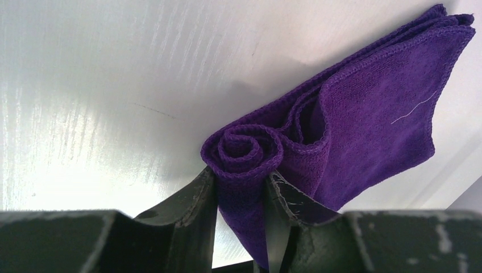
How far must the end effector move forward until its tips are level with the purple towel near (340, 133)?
The purple towel near (340, 133): 1.3 in.

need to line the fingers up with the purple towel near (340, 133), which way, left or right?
It's right for the purple towel near (340, 133).

